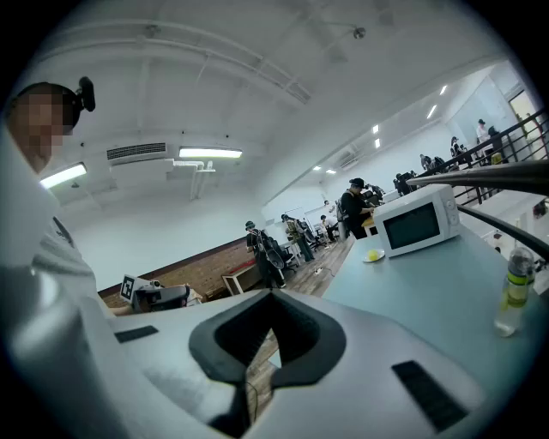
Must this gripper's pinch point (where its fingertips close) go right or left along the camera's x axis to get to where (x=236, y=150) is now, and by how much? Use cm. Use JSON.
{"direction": "left", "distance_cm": 70.3}

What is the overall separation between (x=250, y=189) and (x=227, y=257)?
7.060 ft

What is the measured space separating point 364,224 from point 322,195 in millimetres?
4950

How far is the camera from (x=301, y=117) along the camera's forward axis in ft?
7.611

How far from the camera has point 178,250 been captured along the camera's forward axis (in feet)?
7.865

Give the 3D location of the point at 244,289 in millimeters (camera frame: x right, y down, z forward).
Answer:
(-737, 1659, 3030)

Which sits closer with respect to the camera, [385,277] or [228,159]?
[385,277]

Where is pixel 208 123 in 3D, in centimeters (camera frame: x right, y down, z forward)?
(-116.2, -177.5, 183.7)

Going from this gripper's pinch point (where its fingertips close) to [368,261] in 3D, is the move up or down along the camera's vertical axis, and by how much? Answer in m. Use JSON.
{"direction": "down", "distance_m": 0.172}

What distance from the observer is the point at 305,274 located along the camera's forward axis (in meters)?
2.749

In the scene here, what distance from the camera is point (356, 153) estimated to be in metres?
5.095

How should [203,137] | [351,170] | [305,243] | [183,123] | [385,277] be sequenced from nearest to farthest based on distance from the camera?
[385,277], [183,123], [203,137], [305,243], [351,170]

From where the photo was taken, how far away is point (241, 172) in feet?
11.661

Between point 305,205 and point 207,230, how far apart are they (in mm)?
4031

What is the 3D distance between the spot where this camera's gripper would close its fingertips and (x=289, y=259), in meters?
3.456

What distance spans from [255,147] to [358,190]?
247.3 cm

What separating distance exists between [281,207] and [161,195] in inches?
140.70

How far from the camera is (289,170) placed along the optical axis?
2.962 metres

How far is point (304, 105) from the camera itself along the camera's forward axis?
218.4 cm

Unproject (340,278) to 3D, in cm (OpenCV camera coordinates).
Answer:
(37.5, 31.2, 66.4)

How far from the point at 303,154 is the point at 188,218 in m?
2.960

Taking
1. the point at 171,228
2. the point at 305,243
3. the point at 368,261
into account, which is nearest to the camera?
the point at 368,261

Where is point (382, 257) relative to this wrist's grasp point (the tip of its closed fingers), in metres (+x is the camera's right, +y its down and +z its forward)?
(0.618, 0.141, 0.494)

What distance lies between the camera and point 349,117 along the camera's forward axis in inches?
70.03

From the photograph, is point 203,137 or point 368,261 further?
point 203,137

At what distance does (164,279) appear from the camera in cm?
206.0

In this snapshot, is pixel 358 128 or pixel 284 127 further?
pixel 284 127
